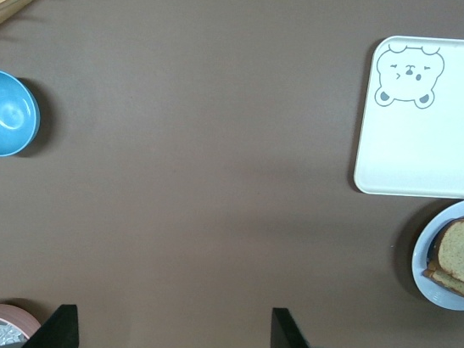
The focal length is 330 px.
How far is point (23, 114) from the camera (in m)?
0.557
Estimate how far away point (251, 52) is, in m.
0.550
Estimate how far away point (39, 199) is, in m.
0.600
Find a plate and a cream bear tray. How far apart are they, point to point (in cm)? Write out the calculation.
Plate: at (437, 294), depth ≈ 61.4 cm
Cream bear tray: at (410, 153), depth ≈ 58.8 cm
Difference across the image ≈ 27.0 cm
Depth difference = 61.4 - 58.8 = 2.6 cm
Distance = √(difference across the image² + depth difference²) = √(27.0² + 2.6²) = 27.1 cm
